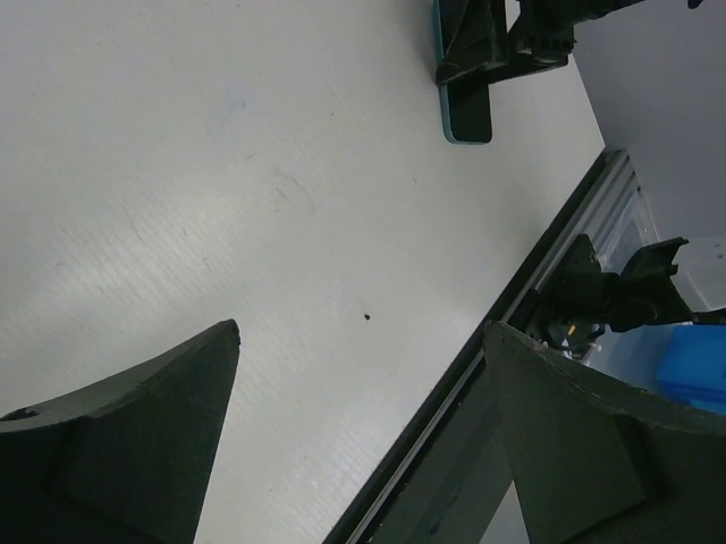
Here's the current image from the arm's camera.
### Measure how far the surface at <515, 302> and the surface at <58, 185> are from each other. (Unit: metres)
0.441 meters.

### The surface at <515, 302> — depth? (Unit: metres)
0.511 meters.

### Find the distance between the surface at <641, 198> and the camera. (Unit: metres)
0.728 meters.

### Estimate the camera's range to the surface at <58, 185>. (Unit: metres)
0.251 meters.

